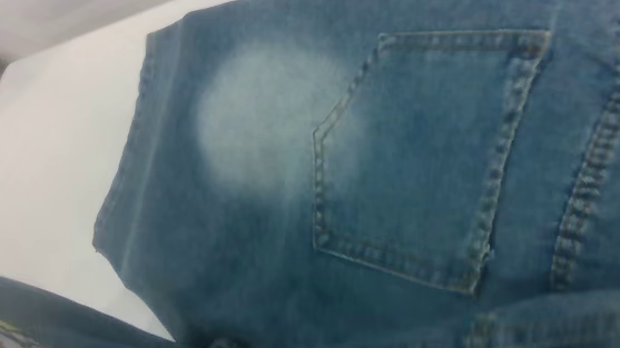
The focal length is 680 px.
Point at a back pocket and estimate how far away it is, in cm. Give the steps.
Location: (412, 148)
Endpoints: (379, 268), (447, 32)
Size in pixels = √((447 − 379)² + (268 − 32)²) = 246 px
Actual size ≈ 11.9 cm
Distance from the camera = focal length × actual size / size in pixels = 680 × 11.9 / 246 = 32.9 cm
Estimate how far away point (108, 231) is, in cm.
51.7
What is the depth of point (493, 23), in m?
0.309
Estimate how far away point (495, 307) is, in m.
0.289
